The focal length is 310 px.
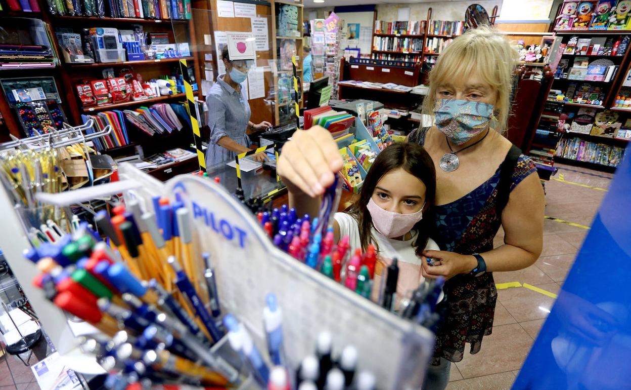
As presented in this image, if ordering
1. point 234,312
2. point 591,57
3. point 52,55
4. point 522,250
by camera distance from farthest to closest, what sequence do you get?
point 591,57 > point 52,55 > point 522,250 > point 234,312

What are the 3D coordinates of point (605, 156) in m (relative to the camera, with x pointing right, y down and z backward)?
(4.95, -0.66, -5.26)

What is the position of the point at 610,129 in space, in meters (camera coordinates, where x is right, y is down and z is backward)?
(4.91, -1.09, -5.14)

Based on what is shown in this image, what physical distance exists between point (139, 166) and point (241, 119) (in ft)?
4.76

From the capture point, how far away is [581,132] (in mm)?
5332

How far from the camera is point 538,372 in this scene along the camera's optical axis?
105cm

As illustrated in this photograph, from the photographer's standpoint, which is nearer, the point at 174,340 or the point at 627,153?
the point at 174,340

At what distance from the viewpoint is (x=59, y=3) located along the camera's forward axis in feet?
8.66

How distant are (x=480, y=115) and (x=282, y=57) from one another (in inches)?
131

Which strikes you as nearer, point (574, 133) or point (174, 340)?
point (174, 340)

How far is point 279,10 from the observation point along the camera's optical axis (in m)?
3.88

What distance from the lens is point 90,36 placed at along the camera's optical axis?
2.95 m

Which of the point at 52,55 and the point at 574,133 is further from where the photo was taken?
the point at 574,133

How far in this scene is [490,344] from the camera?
2.20 m

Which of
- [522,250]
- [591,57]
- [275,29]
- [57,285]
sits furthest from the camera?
[591,57]

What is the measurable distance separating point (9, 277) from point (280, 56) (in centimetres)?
336

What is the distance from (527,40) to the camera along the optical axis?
191 inches

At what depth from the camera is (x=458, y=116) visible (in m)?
1.11

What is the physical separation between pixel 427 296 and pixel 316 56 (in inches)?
273

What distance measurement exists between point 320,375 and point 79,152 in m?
1.16

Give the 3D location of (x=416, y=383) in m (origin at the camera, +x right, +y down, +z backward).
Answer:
(0.12, 0.22, -0.36)

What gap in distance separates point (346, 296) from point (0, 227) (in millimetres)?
768

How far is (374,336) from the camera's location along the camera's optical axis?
0.35 metres
